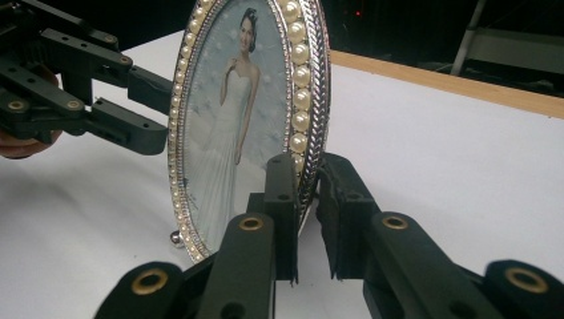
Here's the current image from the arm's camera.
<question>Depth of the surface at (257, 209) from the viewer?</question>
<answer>0.080 m.</answer>
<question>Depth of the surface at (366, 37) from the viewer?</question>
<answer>1.570 m.</answer>
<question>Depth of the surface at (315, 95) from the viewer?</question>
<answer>0.097 m.</answer>
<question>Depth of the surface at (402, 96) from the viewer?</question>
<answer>0.352 m.</answer>
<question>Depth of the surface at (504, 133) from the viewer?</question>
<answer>0.292 m.</answer>
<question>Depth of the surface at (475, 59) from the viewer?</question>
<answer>1.427 m.</answer>
